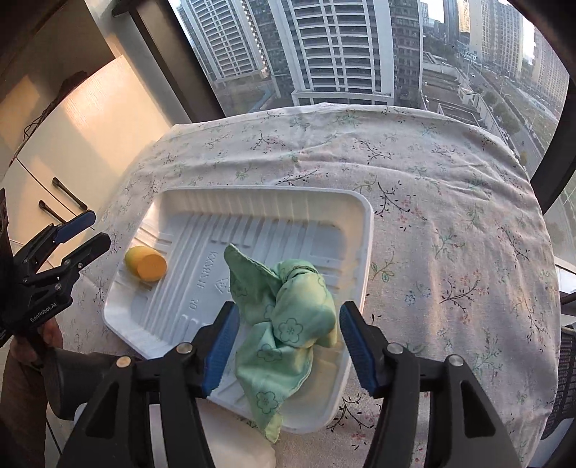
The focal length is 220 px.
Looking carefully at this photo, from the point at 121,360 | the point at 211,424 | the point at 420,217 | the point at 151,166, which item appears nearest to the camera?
the point at 121,360

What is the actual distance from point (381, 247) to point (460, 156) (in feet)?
0.649

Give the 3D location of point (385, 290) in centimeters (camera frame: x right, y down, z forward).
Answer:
(8.1, 3.4, 17.1)

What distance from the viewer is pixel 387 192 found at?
0.698 feet

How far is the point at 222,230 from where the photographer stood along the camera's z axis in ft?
0.783

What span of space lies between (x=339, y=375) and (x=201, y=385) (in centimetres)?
9.3

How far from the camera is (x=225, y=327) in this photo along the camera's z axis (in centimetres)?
9.4

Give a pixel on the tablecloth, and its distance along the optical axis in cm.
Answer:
(432, 201), 19.5 cm

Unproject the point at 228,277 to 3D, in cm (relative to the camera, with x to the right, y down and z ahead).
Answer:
(-5.9, 2.7, 21.0)

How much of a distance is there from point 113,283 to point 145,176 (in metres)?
0.253

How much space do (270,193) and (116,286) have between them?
8.75 inches

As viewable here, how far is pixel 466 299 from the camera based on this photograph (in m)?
0.145

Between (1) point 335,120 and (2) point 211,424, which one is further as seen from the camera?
(1) point 335,120

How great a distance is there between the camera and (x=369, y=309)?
0.167m

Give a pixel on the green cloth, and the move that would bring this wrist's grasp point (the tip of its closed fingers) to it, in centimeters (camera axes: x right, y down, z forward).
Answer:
(284,324), offset (-0.4, 0.6, -0.7)

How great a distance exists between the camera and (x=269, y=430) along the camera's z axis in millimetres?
101

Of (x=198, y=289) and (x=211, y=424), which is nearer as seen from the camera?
(x=211, y=424)

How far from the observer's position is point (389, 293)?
0.168 meters

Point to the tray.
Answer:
(259, 201)

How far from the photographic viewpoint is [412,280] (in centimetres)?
16.8
